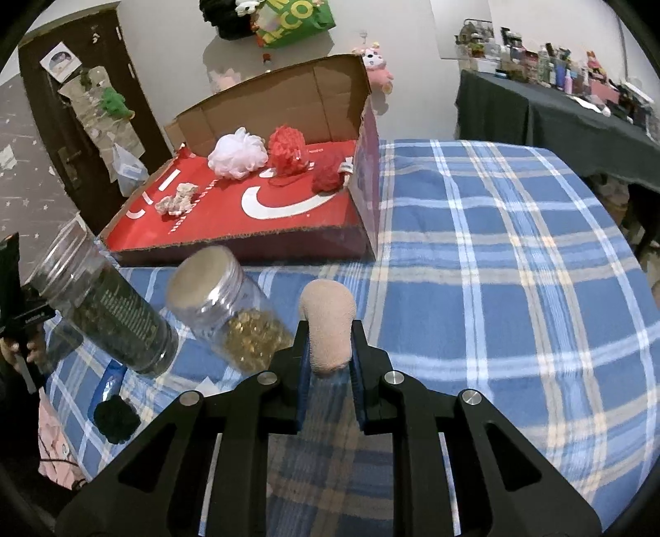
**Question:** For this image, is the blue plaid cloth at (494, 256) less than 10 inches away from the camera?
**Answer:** Yes.

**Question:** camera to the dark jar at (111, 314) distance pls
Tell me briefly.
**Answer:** Depth: 4.7 inches.

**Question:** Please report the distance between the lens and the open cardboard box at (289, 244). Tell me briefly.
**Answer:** 7.1 inches from the camera.

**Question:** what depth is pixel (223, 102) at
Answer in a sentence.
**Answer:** I'd say 13.3 inches.

